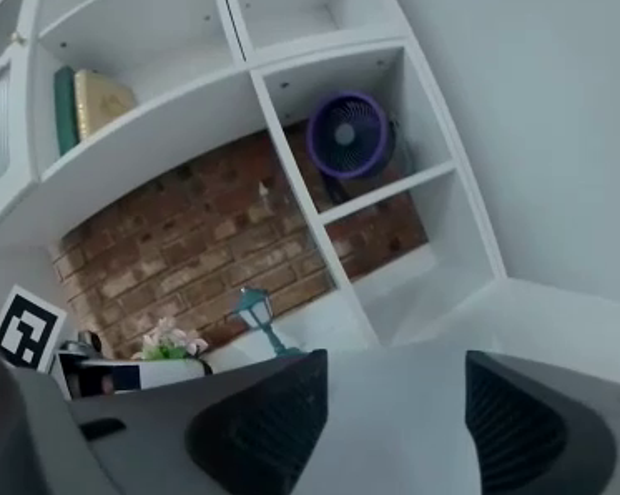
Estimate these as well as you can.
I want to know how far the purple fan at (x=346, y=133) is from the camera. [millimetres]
407 mm
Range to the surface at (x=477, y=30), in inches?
10.5 in
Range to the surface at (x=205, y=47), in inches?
22.2 in
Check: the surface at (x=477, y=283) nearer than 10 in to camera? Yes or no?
no
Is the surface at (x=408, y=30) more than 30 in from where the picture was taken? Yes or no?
no
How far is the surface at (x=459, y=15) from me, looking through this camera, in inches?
11.1 in
